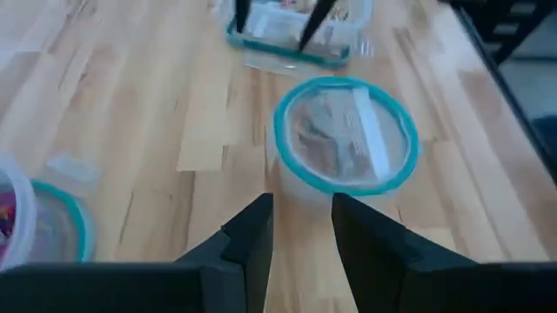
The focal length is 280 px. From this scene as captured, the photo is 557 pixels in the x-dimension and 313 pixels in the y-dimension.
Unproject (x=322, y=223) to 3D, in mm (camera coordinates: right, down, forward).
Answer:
(39, 62, 266)

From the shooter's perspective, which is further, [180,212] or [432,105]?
[432,105]

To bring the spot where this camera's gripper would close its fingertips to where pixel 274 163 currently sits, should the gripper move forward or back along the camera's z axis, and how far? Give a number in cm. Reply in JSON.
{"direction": "forward", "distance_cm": 18.6}

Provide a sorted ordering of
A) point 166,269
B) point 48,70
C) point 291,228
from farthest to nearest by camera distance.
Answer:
point 48,70
point 291,228
point 166,269

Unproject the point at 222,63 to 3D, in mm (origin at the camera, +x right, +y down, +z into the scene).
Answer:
(-77, -126, 368)

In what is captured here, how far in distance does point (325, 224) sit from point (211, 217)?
106 mm

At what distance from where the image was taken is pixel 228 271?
46 millimetres

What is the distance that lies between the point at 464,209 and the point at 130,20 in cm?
48.8

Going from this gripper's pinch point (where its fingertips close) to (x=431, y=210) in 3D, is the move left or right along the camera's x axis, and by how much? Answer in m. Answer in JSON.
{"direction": "right", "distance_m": 0.140}

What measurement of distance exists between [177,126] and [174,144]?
0.96 inches

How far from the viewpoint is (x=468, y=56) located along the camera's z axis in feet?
1.360

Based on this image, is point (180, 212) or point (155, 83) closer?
point (180, 212)

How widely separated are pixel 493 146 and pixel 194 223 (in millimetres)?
344

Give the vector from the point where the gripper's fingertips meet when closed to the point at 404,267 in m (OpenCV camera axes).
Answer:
(0.016, 0.004, -0.051)

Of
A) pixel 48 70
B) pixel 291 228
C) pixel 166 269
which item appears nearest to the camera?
pixel 166 269

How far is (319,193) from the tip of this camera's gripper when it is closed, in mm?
176

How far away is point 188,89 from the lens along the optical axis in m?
0.341

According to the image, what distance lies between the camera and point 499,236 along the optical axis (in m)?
0.269

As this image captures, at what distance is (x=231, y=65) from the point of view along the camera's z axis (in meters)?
0.367

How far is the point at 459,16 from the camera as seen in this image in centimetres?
47.5

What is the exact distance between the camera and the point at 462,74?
0.393 metres

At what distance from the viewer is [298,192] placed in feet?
0.923

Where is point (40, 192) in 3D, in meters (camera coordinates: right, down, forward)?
(-0.219, 0.031, 0.254)

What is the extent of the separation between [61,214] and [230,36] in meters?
0.285

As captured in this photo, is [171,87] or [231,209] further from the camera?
[171,87]

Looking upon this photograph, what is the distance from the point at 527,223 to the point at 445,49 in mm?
269

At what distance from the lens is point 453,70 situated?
0.395 metres
